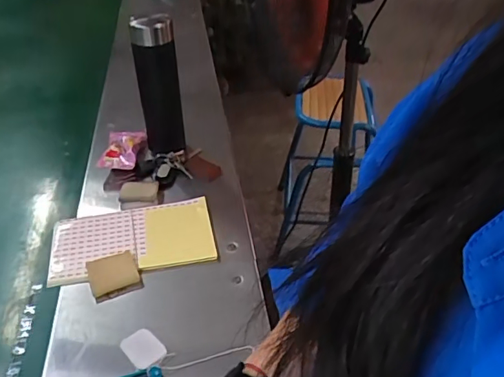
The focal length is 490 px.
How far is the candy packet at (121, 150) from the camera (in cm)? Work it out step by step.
Edges: (97, 166), (145, 133)
True size ≈ 9.9 cm
Size in the image = √((145 − 97)² + (166 − 133)²) = 58 px
Distance from the camera = focal length × true size / size in the image = 490 × 9.9 / 58 = 83.6 cm
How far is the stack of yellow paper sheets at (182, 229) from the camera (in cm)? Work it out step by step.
Edges: (138, 260), (216, 245)
True size ≈ 11.0 cm
Size in the image = √((216 − 138)² + (260 − 245)²) = 79 px
Distance from the camera = focal length × true size / size in the image = 490 × 11.0 / 79 = 68.2 cm
